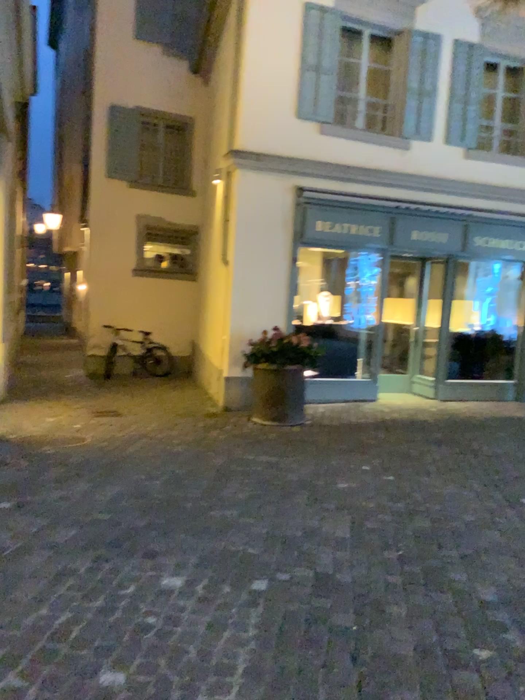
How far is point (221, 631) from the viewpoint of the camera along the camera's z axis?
221cm

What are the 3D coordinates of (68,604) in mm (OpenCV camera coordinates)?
(-784, 1064, 2344)

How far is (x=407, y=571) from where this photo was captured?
285cm

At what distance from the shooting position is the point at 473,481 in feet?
14.8

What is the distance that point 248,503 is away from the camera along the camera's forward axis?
3.74 meters

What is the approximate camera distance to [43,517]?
327cm

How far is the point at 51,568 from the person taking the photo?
265cm

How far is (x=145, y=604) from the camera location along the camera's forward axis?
2.38 metres

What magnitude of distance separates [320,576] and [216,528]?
766mm

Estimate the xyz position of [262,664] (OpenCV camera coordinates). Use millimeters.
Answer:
(4, 1127, 2020)

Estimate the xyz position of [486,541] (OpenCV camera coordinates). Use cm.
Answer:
(129, 114, 331)

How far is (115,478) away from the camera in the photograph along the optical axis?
4.04 meters

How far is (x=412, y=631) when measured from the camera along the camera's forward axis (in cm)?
230

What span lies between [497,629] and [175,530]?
1.68 meters
